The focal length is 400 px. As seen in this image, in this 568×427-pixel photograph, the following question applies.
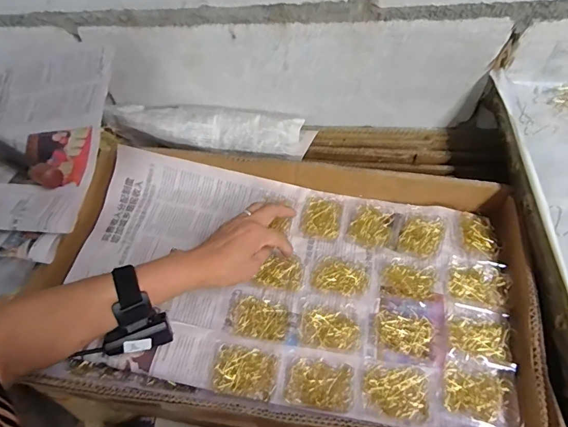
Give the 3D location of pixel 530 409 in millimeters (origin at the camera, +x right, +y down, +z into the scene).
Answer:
(244, 195, 395)

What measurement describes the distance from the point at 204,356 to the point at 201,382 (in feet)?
0.092

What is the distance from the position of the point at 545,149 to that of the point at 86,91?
24.28 inches

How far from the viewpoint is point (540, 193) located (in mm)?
488

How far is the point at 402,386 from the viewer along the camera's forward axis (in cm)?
42.2

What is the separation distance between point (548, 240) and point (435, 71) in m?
0.286

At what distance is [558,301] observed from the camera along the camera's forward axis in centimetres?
43.3

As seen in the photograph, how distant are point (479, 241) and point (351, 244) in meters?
0.164

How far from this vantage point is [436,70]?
0.596 metres

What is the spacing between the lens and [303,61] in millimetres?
595

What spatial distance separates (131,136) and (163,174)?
0.156 meters

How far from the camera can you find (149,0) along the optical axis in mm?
533

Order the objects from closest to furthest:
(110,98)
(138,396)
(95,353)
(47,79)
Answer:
1. (138,396)
2. (95,353)
3. (47,79)
4. (110,98)

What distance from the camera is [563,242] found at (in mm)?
459

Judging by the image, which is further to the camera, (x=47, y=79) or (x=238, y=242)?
(x=47, y=79)

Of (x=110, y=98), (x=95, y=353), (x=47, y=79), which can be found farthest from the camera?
(x=110, y=98)

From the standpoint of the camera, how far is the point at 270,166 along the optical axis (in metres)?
0.559

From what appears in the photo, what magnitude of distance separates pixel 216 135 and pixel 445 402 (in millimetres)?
476

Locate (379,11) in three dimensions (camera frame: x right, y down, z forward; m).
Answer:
(0.123, -0.259, 0.526)

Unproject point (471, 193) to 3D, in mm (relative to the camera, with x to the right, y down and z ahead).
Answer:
(256, -27, 554)

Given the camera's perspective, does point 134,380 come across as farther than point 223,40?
No

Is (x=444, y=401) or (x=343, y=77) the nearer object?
(x=444, y=401)

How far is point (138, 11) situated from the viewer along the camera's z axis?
0.547m
